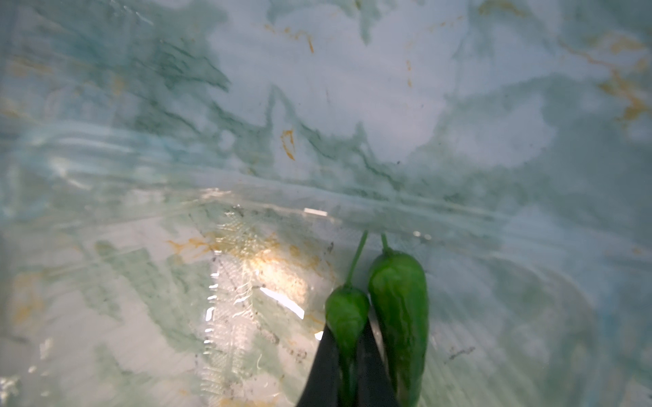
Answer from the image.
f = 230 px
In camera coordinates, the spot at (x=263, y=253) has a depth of 10.9 centimeters.
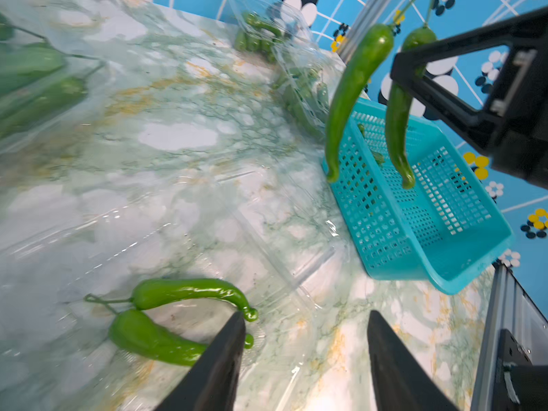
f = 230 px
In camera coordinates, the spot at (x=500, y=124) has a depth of 9.9 centimeters.
